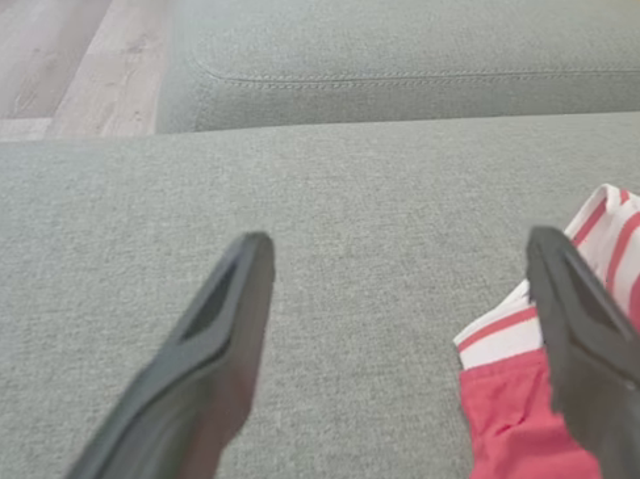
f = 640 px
Along the optical axis, pixel 155,63 is offset behind pixel 534,112 by 84.5 centimeters.
The range from the camera to pixel 262,173 is 33.8 centimeters.
Seen from the camera, of pixel 431,273 and pixel 309,368 the further one is pixel 431,273.
